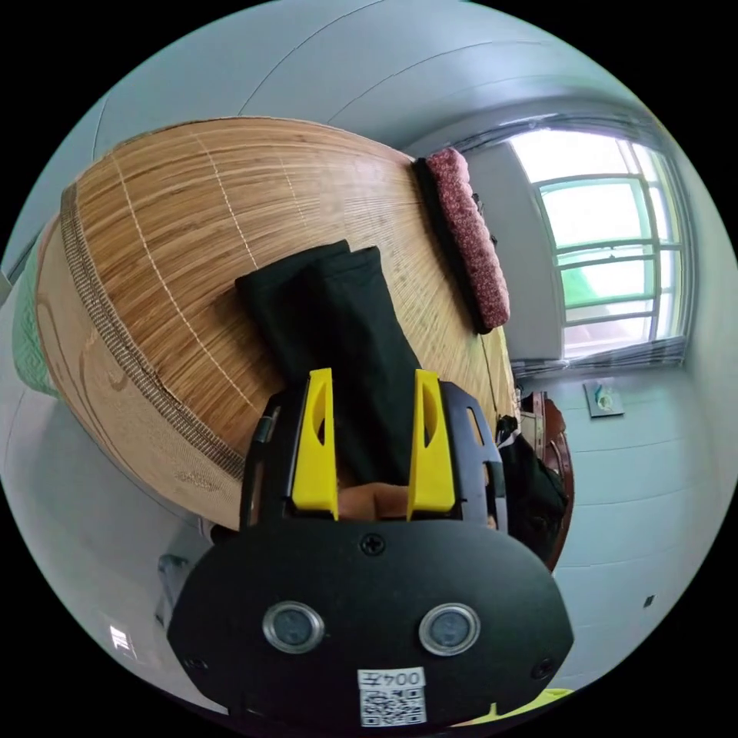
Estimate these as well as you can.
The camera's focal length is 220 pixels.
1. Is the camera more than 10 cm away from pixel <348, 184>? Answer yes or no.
Yes
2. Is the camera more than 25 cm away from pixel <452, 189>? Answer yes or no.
Yes
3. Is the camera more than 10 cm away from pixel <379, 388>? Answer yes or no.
Yes
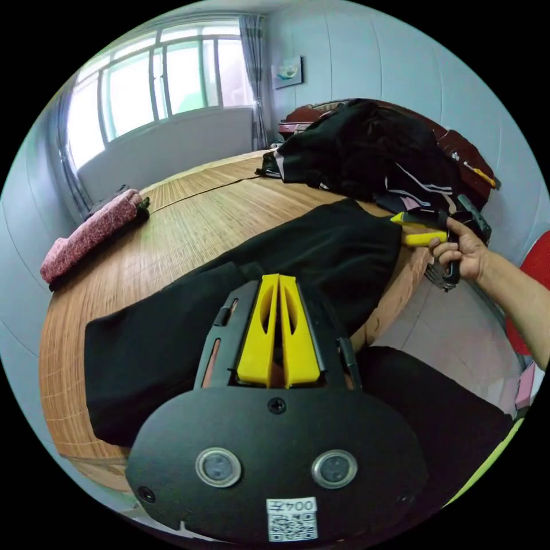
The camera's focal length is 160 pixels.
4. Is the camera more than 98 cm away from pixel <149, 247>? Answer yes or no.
No
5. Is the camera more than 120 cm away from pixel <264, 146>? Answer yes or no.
Yes
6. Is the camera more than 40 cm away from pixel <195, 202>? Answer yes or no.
Yes
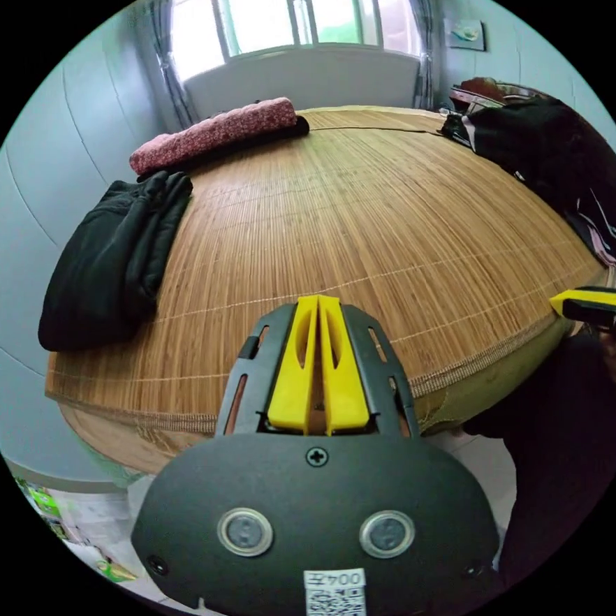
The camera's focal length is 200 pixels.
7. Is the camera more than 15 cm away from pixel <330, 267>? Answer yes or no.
Yes
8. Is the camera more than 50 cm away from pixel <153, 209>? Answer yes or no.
No
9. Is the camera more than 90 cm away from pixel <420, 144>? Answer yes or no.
No
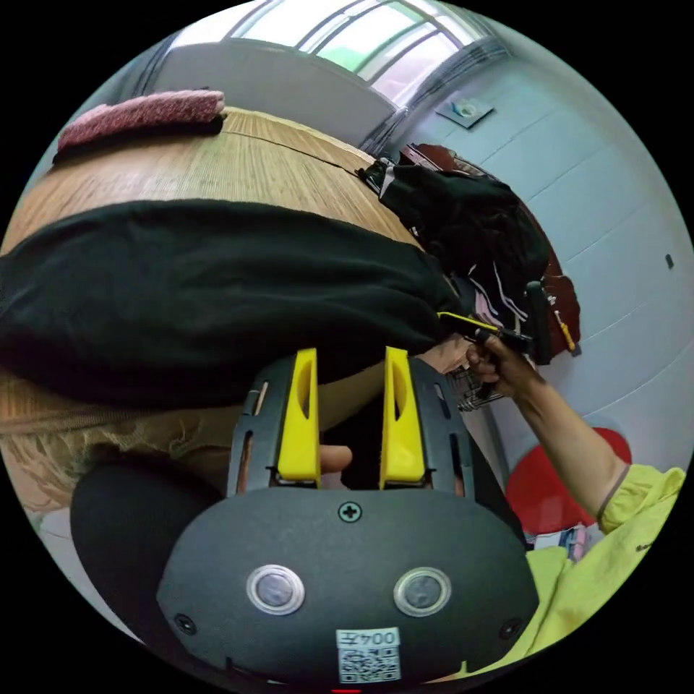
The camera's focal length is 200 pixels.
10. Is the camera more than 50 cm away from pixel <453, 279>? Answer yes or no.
Yes
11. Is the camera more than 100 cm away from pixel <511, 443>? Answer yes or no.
Yes
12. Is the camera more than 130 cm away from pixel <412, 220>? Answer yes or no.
No
